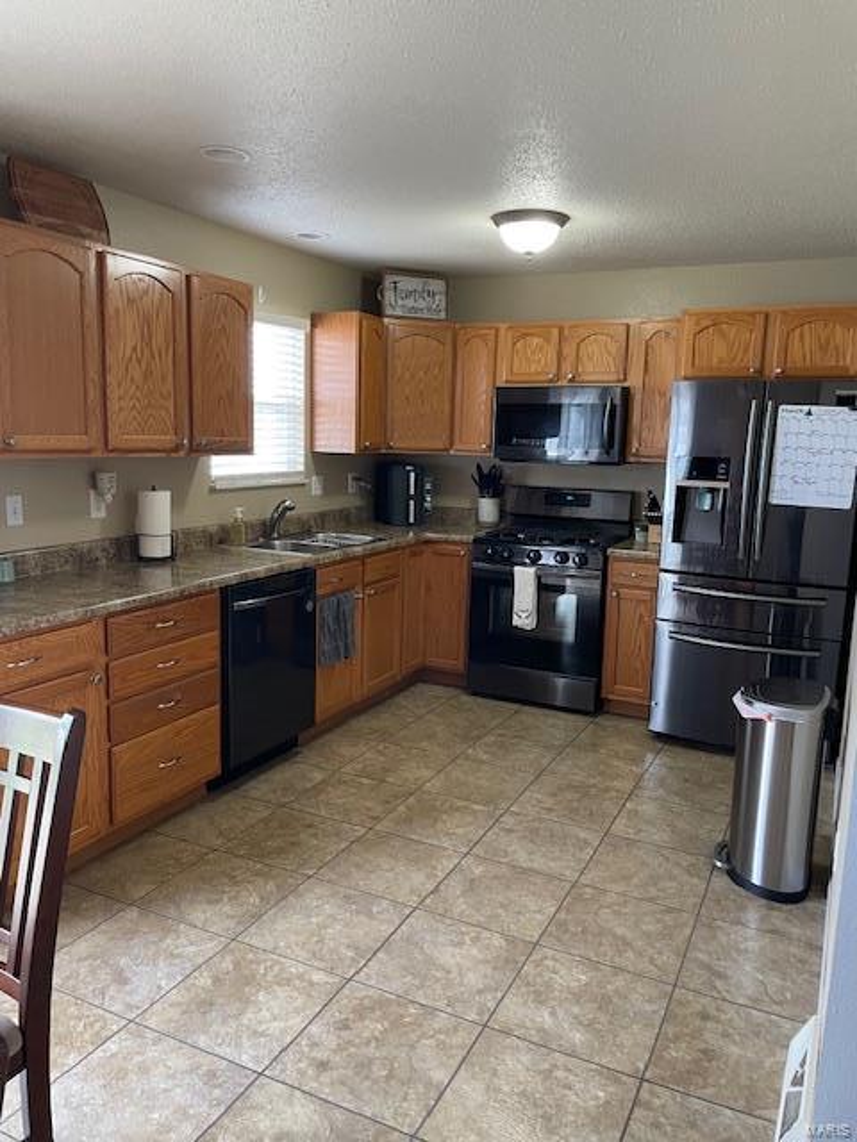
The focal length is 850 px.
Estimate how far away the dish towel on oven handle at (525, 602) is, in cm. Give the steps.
Opposite edges: (525, 566), (525, 630)
Actual size ≈ 35.0 cm
Apparent size = 630 - 566 = 64 px
Distance = focal length * actual size / apparent size = 850 * 35.0 / 64 = 464.8 cm
